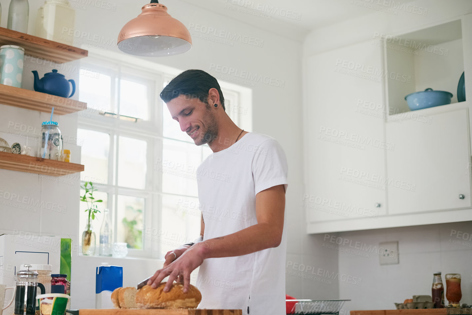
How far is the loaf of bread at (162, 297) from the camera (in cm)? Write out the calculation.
Edges: (135, 295), (201, 296)
Real span ≈ 15.8 cm
Span in the image = sqrt((201 - 135)^2 + (296 - 295)^2) = 66 px
Focal length ≈ 570 px
Depth = focal length * real span / span in the image = 570 * 15.8 / 66 = 136.5 cm
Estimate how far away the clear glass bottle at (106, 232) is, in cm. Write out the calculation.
Edges: (105, 208), (105, 256)
Real span ≈ 25.6 cm
Span in the image = 256 - 208 = 48 px
Depth = focal length * real span / span in the image = 570 * 25.6 / 48 = 304.0 cm
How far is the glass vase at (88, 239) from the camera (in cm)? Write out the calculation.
Edges: (87, 219), (87, 255)
Real span ≈ 18.8 cm
Span in the image = 255 - 219 = 36 px
Depth = focal length * real span / span in the image = 570 * 18.8 / 36 = 297.7 cm
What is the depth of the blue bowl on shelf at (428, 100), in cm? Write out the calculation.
Edges: (406, 102), (452, 93)
Real span ≈ 28.4 cm
Span in the image = sqrt((452 - 406)^2 + (102 - 93)^2) = 47 px
Depth = focal length * real span / span in the image = 570 * 28.4 / 47 = 344.4 cm
